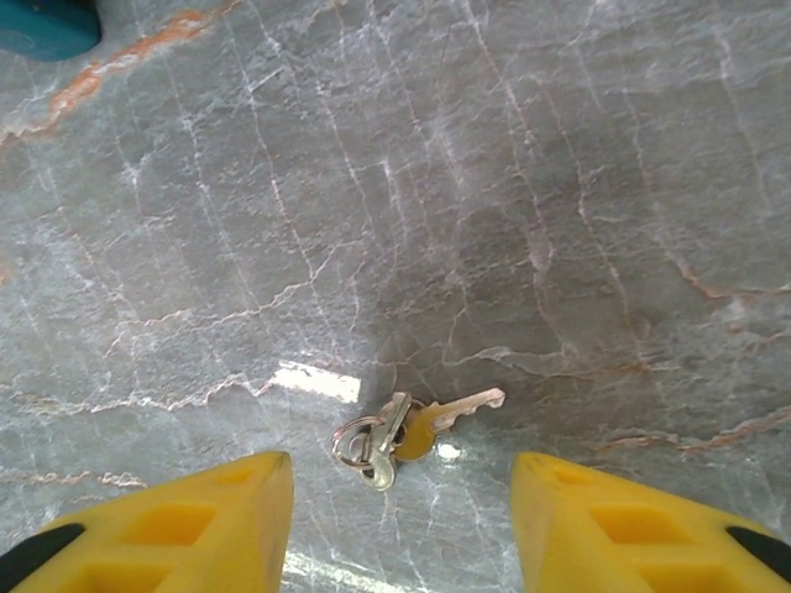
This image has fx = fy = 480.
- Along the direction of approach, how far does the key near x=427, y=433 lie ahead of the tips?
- Approx. 0.5 in.
